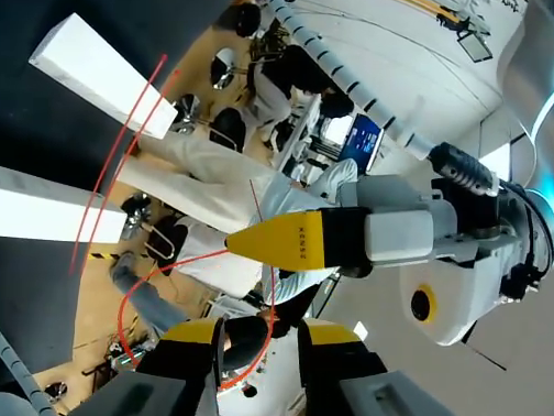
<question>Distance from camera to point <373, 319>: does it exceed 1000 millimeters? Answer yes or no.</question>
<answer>Yes</answer>
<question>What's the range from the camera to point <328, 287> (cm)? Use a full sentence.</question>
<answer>Point <328, 287> has a depth from the camera of 560.0 centimeters.</answer>
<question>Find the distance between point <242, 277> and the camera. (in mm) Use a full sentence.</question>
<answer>From the lens, point <242, 277> is about 1319 millimeters away.</answer>
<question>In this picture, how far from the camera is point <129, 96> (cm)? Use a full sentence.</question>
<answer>Point <129, 96> has a depth from the camera of 25.9 centimeters.</answer>
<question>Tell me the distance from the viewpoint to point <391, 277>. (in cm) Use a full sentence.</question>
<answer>The range from the camera to point <391, 277> is 311.7 centimeters.</answer>
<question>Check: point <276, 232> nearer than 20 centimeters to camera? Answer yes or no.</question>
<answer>Yes</answer>
